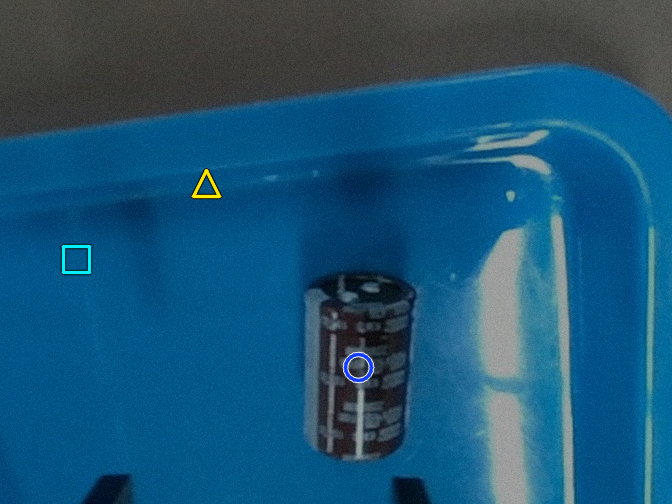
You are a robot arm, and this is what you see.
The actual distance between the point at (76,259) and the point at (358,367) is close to 4 inches.
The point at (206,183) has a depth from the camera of 8 inches.
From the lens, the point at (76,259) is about 8 inches away.
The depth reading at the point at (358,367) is 7 inches.
